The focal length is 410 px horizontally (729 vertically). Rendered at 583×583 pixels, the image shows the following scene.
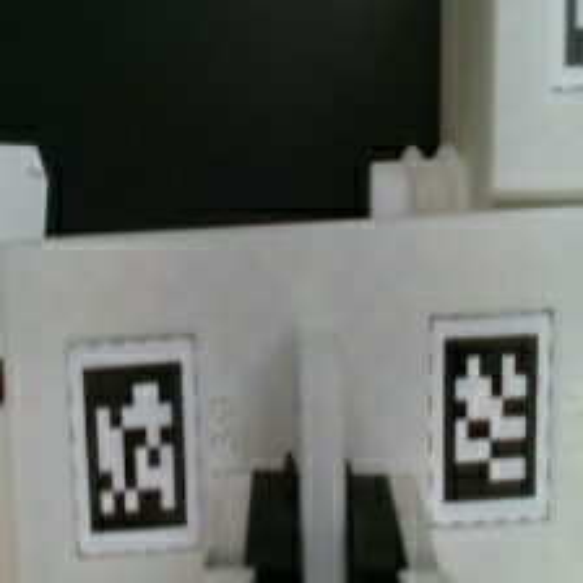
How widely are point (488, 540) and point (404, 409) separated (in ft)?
0.102

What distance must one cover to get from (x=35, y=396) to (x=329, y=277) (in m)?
0.080

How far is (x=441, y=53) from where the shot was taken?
0.481ft

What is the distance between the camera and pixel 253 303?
0.109 meters

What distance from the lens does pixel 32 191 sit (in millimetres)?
171

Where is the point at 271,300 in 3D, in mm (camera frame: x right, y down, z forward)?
(-6, 2, 109)

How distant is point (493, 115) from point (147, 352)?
9.1cm

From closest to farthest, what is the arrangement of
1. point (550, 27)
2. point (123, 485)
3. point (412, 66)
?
point (550, 27) < point (123, 485) < point (412, 66)

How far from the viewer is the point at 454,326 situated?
4.29 inches

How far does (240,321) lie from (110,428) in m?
0.039

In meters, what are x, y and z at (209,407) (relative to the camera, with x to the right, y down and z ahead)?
(-0.023, 0.018, 0.111)

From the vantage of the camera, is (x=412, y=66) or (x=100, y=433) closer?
(x=100, y=433)

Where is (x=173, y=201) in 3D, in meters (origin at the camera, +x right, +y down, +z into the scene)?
(-0.049, -0.019, 0.163)

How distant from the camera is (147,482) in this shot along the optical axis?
112 millimetres

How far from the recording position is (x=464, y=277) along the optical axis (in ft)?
0.353

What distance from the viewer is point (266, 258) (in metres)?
0.108

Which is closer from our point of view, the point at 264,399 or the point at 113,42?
the point at 264,399

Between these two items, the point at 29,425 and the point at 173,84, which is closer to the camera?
the point at 29,425

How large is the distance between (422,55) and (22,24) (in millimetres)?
165

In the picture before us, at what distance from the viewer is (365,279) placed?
0.354 feet

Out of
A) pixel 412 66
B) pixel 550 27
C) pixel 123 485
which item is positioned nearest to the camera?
pixel 550 27

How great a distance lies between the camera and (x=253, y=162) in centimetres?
15.9

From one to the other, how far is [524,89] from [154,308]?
0.094 metres
